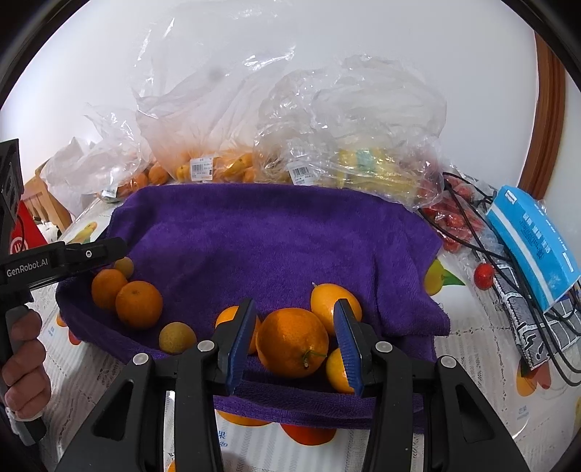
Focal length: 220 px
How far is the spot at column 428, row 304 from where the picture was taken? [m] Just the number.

0.124

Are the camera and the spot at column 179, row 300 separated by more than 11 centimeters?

yep

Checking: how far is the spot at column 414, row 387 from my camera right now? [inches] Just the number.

2.4

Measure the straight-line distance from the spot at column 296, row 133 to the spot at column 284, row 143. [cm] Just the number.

2.1

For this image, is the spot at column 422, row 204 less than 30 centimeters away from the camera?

yep

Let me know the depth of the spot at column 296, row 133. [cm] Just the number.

22.9

